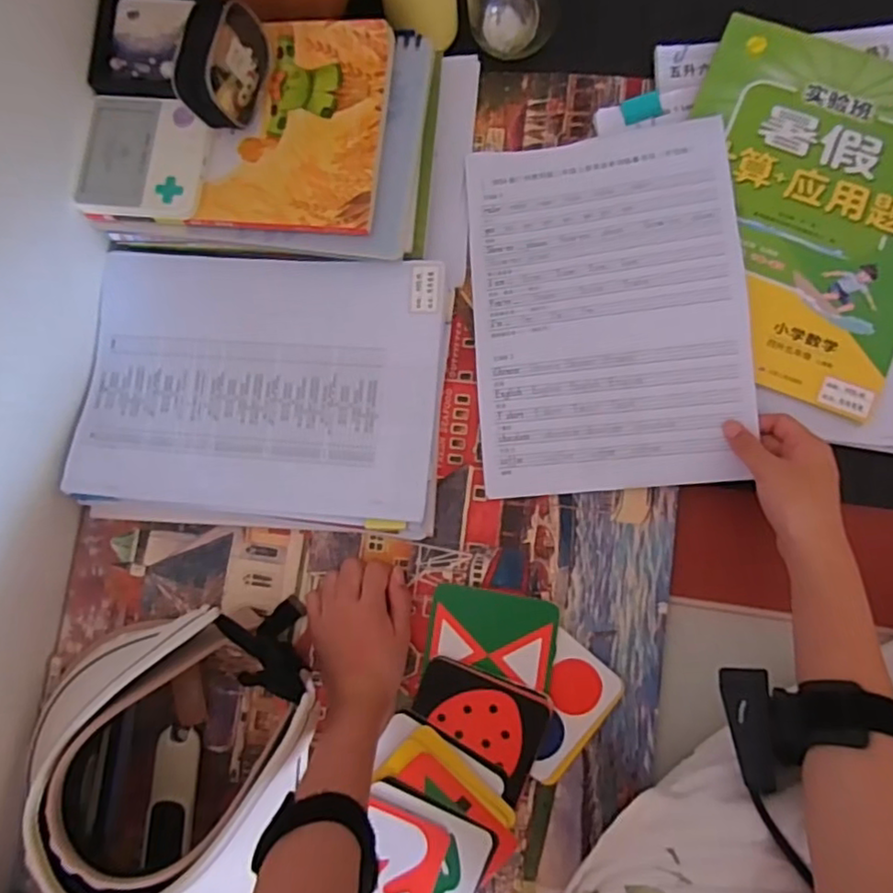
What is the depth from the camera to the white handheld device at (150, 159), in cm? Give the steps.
Opposite edges: (82, 156), (207, 155)
True size across the view ≈ 10.0 cm
Apparent size = sqrt((207 - 82)^2 + (156 - 155)^2) = 125 px
Focal length ≈ 620 px
Distance = focal length * true size / apparent size = 620 * 10.0 / 125 = 49.6 cm
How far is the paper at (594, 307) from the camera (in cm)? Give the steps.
Opposite edges: (611, 136), (611, 491)
True size across the view ≈ 28.5 cm
Apparent size = 491 - 136 = 355 px
Distance = focal length * true size / apparent size = 620 * 28.5 / 355 = 49.8 cm
